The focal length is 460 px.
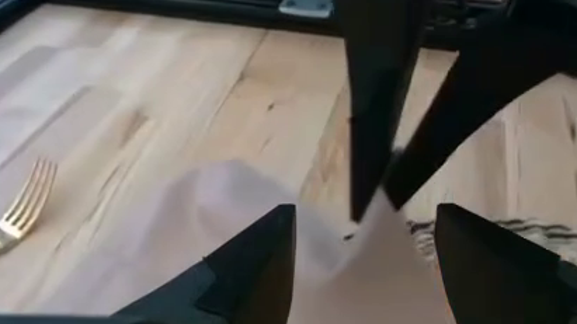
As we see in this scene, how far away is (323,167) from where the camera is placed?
32.4 centimetres

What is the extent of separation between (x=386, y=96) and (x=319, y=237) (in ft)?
0.559

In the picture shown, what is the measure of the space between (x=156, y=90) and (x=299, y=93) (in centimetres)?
12.3

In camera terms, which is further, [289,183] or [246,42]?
[246,42]

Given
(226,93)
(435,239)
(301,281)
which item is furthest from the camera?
(226,93)

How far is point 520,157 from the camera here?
319 millimetres

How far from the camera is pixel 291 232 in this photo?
0.325ft

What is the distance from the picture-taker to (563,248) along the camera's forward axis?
25.5 cm

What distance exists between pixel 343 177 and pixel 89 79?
0.830 feet

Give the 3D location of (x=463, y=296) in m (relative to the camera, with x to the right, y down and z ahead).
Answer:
(0.035, 0.027, 0.088)

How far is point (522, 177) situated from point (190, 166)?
23.6 cm

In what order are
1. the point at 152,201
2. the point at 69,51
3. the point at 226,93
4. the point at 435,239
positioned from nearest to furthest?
the point at 435,239 < the point at 152,201 < the point at 226,93 < the point at 69,51

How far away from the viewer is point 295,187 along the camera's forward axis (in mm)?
313

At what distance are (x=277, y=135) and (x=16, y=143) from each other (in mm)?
200

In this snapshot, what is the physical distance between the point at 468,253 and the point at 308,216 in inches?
8.23

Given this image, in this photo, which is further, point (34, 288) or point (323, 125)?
point (323, 125)

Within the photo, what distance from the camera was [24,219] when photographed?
30.3 cm

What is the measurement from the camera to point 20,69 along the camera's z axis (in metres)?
0.435

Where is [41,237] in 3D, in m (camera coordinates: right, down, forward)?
(-0.154, 0.047, 0.298)

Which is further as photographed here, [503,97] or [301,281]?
[301,281]

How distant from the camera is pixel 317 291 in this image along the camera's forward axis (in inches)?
9.94

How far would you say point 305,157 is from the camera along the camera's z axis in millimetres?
332

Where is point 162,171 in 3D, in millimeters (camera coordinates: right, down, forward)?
(-89, 7, 330)
